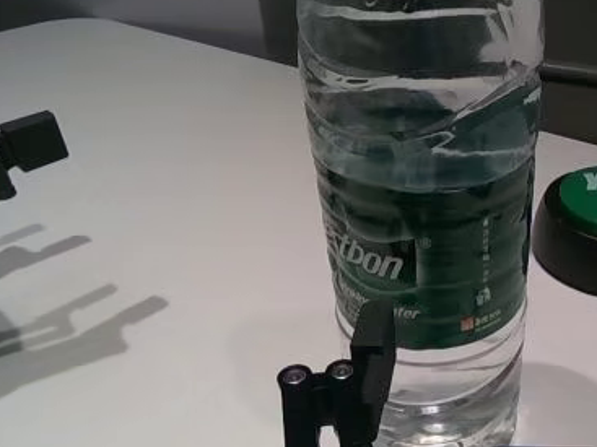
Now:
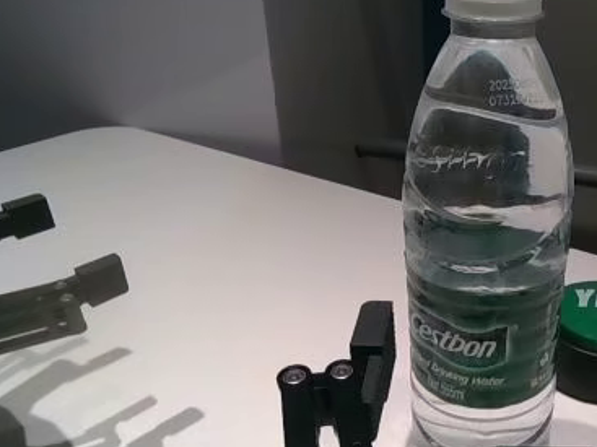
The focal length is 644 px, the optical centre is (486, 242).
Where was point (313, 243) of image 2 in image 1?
[295, 133]
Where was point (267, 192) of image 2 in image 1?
[248, 84]
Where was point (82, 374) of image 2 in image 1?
[34, 261]
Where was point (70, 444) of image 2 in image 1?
[18, 332]
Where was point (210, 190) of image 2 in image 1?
[186, 82]
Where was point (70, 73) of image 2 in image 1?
out of view
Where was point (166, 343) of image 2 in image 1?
[130, 232]
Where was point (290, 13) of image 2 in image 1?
out of view
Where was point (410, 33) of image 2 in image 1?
out of view
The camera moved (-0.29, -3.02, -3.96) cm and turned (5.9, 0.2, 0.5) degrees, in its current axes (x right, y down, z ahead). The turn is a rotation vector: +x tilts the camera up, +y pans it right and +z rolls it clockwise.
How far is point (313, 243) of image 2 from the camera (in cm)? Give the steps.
Match in image 1: (295, 133)
Lens distortion: small
Without the rotation = (295, 133) rotated by (-5.9, -0.2, -0.5) degrees = (294, 202)
Disparity in y = 202 - 243 = -41 px
Pixels from centre = 202 - 242 = -40 px
Depth = (focal length · move down - pixels from centre · move ahead) / disparity = (644 · (-3.02) - (-40) · (-3.96)) / (-41) = (-1944.88 - 158.4) / (-41) = -2103.28 / (-41) = 51.3 cm
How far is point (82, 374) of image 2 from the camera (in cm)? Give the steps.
Match in image 1: (34, 261)
Lens distortion: too large to triangulate
Estimated depth ≈ 36.9 cm
